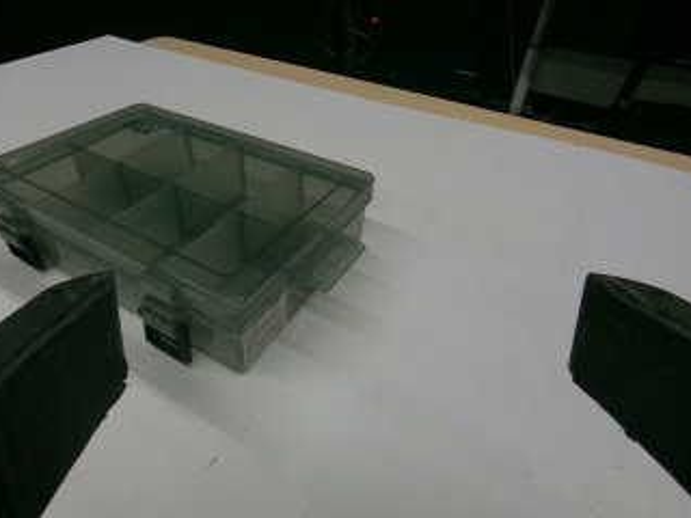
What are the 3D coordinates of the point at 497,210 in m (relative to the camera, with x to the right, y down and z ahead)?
(0.106, -0.034, 0.341)

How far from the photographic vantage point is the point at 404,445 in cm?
20.0

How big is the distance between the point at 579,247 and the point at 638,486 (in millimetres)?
156

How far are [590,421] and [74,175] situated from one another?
325 millimetres

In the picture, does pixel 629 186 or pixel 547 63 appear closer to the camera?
pixel 629 186

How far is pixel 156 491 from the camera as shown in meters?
0.176

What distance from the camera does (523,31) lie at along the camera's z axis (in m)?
1.692

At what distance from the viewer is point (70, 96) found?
0.457 metres

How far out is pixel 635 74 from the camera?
0.826 m

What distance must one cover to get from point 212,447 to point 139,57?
20.87 inches

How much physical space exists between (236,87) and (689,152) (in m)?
0.841

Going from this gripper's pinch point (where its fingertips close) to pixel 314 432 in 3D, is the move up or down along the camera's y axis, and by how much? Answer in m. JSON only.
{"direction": "down", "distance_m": 0.068}

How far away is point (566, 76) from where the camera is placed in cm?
154.0

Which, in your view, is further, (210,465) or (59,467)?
(210,465)

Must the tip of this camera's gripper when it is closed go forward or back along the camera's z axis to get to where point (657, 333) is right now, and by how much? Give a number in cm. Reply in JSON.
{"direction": "back", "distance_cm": 3.9}

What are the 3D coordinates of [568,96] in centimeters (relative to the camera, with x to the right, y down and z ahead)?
(71.8, -52.8, 158.0)

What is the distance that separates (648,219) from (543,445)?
0.215 metres

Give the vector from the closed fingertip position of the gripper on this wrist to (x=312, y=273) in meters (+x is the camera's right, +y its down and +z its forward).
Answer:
(-0.015, 0.000, 0.116)

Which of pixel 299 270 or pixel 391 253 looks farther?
pixel 391 253

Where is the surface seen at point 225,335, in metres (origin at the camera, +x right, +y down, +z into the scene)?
(-0.053, 0.034, 0.201)

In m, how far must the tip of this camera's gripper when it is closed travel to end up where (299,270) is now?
0.110

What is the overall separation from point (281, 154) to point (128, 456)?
19.4 cm

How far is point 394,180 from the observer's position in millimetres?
364

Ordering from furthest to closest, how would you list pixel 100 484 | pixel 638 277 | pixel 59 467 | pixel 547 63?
pixel 547 63
pixel 638 277
pixel 100 484
pixel 59 467

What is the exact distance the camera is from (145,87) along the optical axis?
1.585 feet

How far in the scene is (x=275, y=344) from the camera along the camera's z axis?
235 millimetres

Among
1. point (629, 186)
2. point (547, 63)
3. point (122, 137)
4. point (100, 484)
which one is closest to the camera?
point (100, 484)
